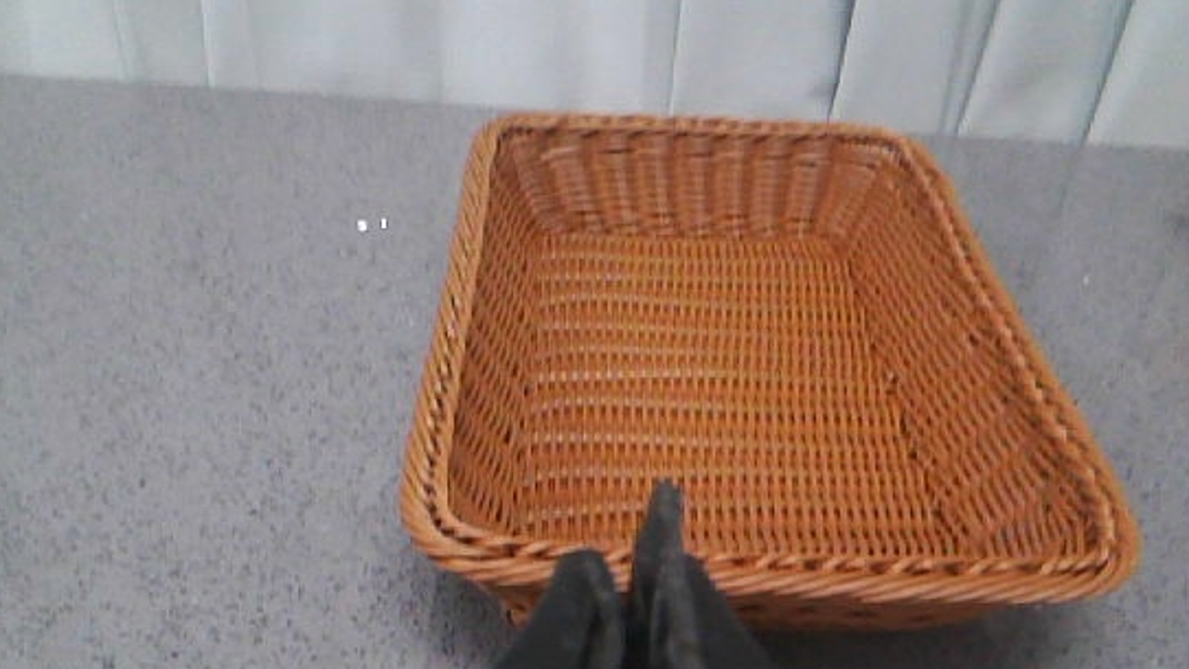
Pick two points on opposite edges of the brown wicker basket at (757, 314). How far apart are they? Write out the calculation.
Actual size ≈ 24.1 cm
Opposite edges: (426, 362), (1055, 384)
Size in pixels = √((1055 − 426)² + (384 − 362)²) = 629 px
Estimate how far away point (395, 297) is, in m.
0.555
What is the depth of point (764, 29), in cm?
72.6
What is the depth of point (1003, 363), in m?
0.439
